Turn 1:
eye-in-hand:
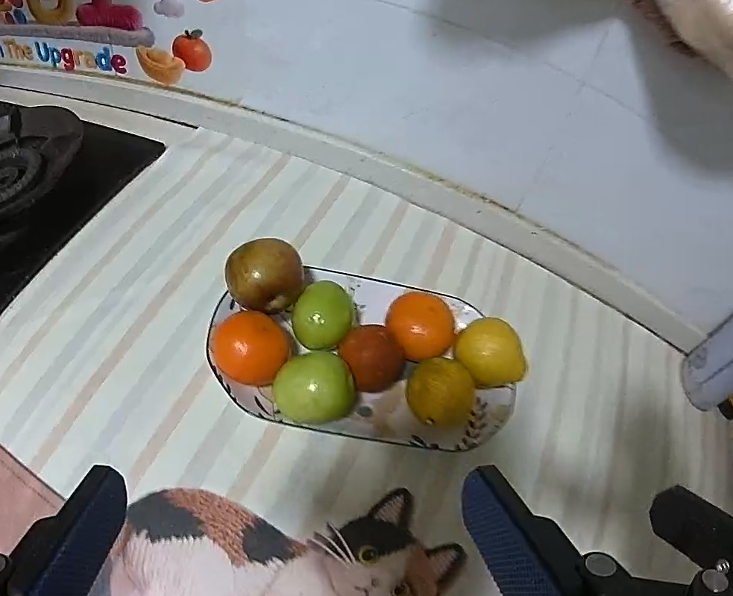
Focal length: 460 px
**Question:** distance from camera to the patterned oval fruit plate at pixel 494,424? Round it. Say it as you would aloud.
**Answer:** Thirty-eight centimetres.

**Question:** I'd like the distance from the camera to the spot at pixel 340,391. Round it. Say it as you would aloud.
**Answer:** Thirty-three centimetres.

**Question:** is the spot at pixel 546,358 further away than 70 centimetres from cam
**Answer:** Nope.

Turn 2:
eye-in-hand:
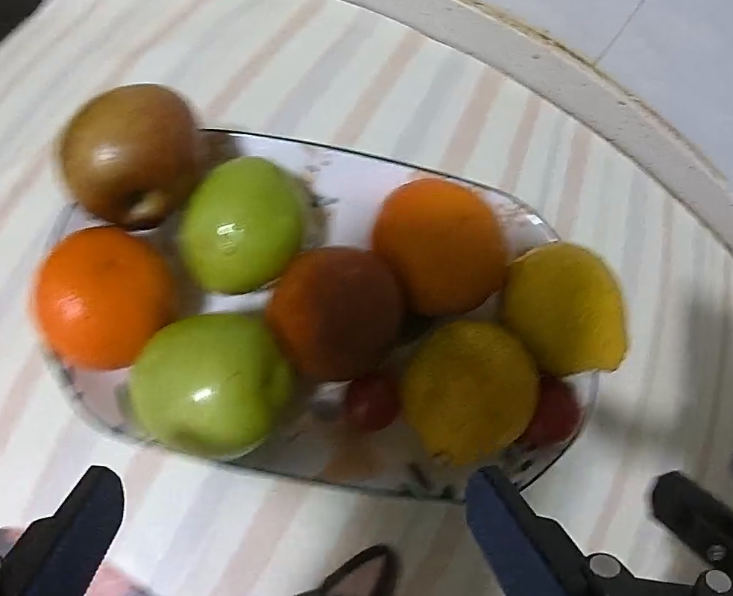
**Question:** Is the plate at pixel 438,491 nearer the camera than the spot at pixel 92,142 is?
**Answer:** Nope.

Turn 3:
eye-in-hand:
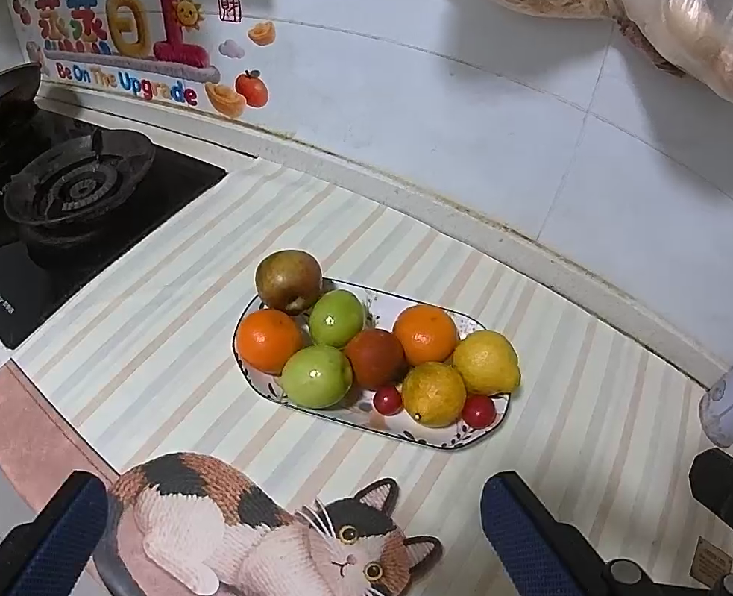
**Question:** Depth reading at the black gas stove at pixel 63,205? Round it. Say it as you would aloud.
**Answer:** Fifty-five centimetres.

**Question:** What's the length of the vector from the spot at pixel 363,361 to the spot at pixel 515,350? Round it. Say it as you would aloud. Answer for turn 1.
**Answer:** Thirteen centimetres.

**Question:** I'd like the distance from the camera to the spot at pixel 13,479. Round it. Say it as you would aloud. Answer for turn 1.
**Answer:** Twenty-eight centimetres.

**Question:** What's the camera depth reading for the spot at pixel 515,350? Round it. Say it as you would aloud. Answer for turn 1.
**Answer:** Thirty-eight centimetres.

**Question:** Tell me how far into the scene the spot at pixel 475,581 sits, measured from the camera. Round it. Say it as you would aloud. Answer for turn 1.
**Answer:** Thirty-two centimetres.

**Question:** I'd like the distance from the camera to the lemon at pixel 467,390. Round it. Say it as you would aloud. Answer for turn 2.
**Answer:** Seventeen centimetres.

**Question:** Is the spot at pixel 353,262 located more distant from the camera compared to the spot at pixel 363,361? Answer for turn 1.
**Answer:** Yep.

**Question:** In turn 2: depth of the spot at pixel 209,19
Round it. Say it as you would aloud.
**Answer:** Twenty-eight centimetres.

